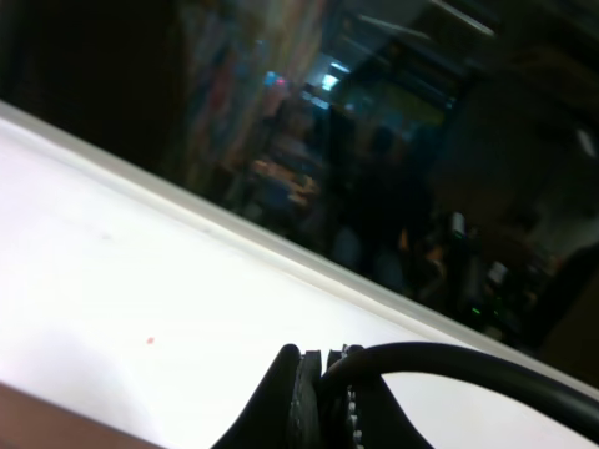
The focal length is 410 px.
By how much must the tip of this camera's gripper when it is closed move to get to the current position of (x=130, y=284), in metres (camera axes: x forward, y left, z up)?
(0.480, 0.239, -0.050)

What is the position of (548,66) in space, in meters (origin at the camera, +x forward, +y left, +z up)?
(0.799, -0.513, 0.326)

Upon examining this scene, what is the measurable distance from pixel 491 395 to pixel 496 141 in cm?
47.9

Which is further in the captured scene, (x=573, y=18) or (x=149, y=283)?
(x=573, y=18)

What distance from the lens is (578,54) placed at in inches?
31.48

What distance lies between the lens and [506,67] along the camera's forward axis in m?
0.795

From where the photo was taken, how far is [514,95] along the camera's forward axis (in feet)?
2.610

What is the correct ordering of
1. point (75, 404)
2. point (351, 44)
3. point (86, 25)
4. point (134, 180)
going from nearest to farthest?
point (134, 180)
point (75, 404)
point (86, 25)
point (351, 44)

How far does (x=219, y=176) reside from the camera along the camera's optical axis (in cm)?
71.0

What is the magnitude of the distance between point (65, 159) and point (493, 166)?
2.397ft

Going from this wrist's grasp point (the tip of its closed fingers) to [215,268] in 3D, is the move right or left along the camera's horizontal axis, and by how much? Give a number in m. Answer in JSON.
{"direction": "left", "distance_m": 0.119}

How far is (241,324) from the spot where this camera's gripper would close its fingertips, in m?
0.506

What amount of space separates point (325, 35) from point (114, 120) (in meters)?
0.407

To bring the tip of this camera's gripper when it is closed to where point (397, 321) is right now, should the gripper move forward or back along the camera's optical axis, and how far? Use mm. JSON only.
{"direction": "forward", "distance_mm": 478}

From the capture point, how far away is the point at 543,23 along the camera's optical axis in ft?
2.600

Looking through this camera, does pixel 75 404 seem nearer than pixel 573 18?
Yes

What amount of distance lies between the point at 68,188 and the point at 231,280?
24.3cm

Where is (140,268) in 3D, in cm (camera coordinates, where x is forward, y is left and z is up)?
(56.8, 21.7, -6.1)

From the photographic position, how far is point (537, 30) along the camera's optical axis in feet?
2.600

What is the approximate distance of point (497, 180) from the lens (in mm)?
782

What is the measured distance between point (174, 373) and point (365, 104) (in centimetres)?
57.1

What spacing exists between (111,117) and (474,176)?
0.668 metres

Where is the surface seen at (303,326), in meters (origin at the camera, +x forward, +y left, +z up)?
(0.578, -0.007, -0.145)

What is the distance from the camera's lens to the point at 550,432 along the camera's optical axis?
60.5 cm

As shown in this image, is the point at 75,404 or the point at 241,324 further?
the point at 75,404

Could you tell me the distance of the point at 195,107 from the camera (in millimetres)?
721

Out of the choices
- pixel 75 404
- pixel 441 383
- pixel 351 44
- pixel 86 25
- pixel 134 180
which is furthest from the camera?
pixel 351 44
